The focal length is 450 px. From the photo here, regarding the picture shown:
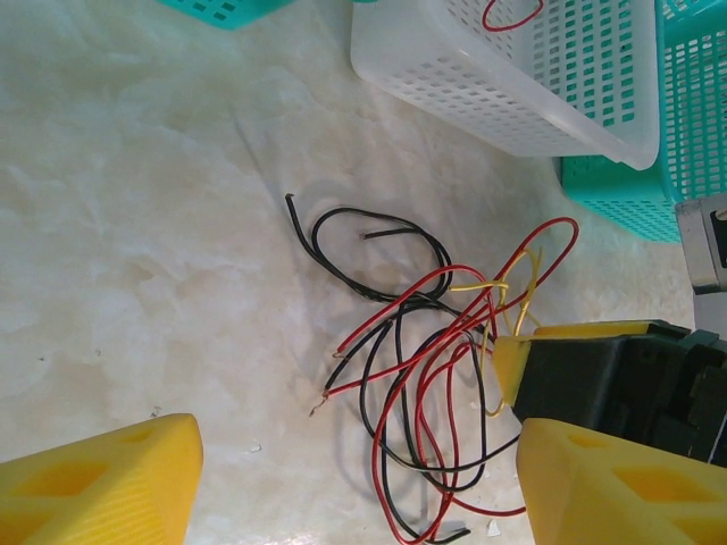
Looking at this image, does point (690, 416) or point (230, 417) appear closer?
point (690, 416)

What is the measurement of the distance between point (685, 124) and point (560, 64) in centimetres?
28.0

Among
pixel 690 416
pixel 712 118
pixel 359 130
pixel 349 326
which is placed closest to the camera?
pixel 690 416

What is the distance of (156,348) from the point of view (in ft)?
0.707

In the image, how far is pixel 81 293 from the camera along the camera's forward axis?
19.9cm

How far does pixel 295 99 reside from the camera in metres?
0.277

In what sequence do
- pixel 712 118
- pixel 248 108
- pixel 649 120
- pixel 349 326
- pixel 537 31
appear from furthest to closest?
pixel 712 118 → pixel 537 31 → pixel 649 120 → pixel 349 326 → pixel 248 108

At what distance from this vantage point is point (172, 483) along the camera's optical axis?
8.1 centimetres

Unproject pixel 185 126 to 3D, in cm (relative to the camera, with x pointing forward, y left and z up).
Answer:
(23.5, 9.0, 7.9)

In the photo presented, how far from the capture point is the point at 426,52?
0.240m

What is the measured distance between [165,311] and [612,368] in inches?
7.95

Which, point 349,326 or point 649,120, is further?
point 649,120

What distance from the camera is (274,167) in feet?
0.865

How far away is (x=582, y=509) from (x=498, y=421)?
1.017 ft

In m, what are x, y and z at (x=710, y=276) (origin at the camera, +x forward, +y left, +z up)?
(0.180, -0.144, 0.000)

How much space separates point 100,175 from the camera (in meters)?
0.209

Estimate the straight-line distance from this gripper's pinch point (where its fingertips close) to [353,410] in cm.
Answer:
19.2

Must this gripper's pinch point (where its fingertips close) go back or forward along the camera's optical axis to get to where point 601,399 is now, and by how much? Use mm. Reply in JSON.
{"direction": "forward", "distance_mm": 84}

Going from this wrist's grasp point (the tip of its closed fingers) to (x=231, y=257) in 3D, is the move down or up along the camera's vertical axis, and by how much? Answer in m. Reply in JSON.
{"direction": "up", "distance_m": 0.045}

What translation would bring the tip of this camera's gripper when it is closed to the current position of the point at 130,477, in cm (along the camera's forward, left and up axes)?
(-2.7, 3.5, 0.4)

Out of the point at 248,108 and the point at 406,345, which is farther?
the point at 406,345

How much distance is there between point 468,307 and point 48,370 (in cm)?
26.1

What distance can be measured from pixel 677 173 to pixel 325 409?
0.545 meters

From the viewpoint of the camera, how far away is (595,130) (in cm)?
28.2

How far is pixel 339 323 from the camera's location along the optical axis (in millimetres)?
279

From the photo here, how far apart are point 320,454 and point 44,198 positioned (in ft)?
0.635

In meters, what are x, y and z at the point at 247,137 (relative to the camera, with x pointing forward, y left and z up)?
(0.255, 0.062, 0.079)
